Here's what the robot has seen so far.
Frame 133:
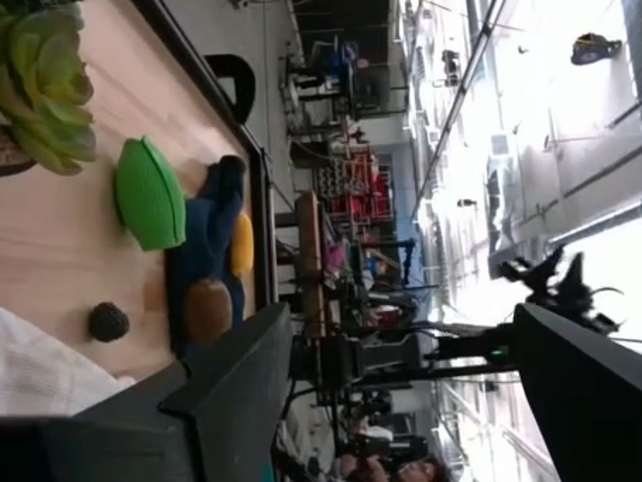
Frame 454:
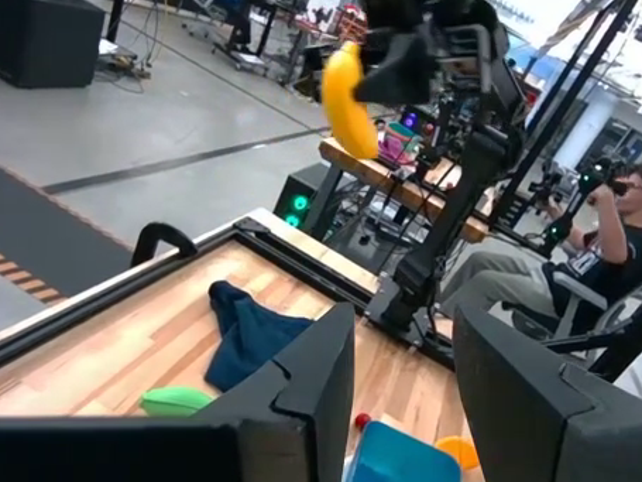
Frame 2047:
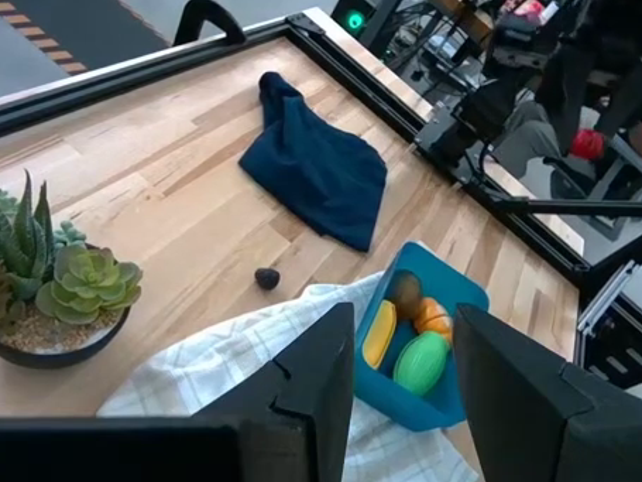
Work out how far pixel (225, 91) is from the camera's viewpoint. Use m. about 0.69 meters
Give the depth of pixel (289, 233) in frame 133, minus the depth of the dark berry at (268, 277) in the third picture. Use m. 1.77 meters
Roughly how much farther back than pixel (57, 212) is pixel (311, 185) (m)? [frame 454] about 0.43 meters
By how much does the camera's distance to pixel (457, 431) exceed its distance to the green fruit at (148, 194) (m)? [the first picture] about 4.29 meters
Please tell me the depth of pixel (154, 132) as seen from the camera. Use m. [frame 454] about 3.50 meters
